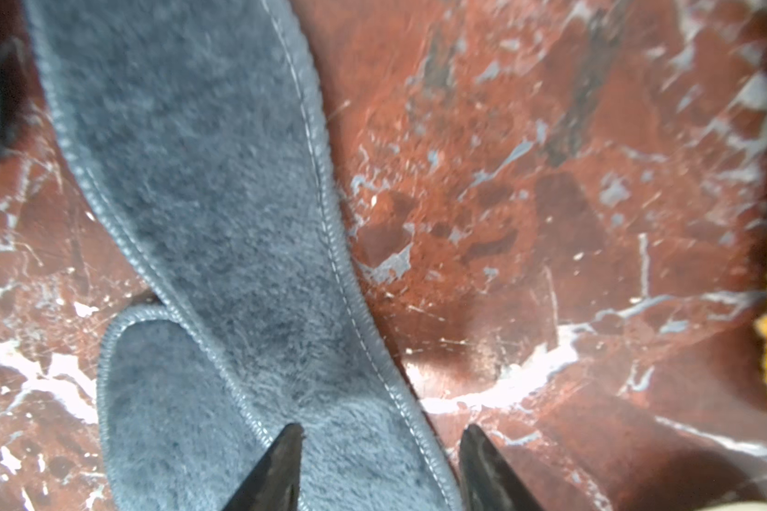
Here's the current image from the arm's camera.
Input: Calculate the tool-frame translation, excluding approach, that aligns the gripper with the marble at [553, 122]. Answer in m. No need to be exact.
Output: 0.05 m right and 0.08 m up.
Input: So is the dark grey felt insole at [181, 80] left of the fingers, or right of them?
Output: Left.
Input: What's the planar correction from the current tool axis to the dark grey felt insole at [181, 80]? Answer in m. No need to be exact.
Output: 0.06 m left and 0.09 m up.
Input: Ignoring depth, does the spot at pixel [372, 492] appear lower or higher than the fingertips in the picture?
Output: Lower.
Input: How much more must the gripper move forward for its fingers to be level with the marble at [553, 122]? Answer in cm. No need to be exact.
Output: 4 cm.
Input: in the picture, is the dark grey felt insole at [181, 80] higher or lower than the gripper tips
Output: Higher.
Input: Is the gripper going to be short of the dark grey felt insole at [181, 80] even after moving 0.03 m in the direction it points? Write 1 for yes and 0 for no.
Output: 1
